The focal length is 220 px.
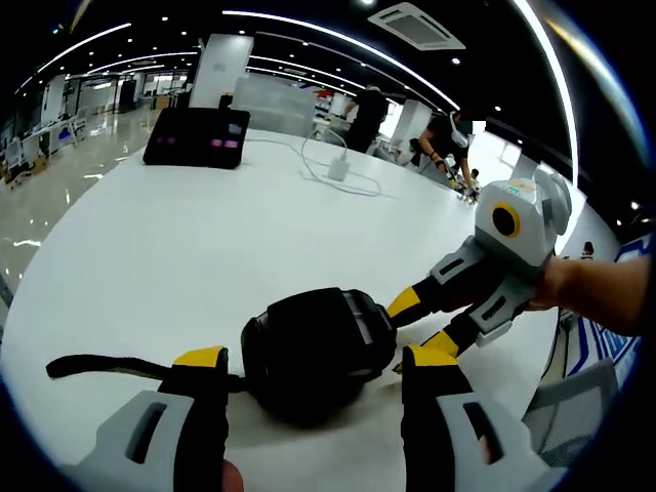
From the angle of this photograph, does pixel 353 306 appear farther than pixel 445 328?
No

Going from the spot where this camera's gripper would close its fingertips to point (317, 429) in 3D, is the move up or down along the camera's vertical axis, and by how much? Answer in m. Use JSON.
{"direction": "down", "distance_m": 0.066}

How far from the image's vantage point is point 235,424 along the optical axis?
0.316 ft

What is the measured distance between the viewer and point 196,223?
0.787 ft

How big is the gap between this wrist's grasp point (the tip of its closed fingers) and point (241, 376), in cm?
6.9

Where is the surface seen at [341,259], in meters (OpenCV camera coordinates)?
(0.025, 0.014, 0.274)

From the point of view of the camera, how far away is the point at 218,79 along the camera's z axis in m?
2.923

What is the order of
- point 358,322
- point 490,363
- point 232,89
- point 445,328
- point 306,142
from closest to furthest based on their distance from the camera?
point 358,322 → point 445,328 → point 490,363 → point 306,142 → point 232,89

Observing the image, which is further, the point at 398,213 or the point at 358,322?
the point at 398,213

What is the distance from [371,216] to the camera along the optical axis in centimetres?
41.2

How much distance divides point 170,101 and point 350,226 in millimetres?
5821

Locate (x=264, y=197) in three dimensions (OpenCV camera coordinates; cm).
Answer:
(-9.5, -8.6, 34.6)

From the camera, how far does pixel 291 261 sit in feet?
0.792

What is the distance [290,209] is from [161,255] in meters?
0.207

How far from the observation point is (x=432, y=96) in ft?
13.618

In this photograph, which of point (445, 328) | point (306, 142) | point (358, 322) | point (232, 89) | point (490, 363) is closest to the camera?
point (358, 322)

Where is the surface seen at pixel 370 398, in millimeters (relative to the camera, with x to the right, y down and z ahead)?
(38, 119, 140)

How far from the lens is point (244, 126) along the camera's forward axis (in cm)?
39.3

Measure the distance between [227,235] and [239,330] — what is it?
0.127 m

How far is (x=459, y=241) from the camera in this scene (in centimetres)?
49.5

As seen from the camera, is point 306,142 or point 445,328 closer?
point 445,328

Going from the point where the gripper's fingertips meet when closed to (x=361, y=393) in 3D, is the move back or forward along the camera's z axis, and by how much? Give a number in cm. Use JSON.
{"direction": "forward", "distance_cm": 2.7}

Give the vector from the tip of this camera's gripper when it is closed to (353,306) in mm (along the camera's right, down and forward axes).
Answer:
(11, -31, -17)

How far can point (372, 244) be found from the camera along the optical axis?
1.072ft

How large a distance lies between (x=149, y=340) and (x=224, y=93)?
4.753 metres

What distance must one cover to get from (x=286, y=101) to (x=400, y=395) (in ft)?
3.939

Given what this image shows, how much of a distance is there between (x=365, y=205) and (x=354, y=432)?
1.351 ft
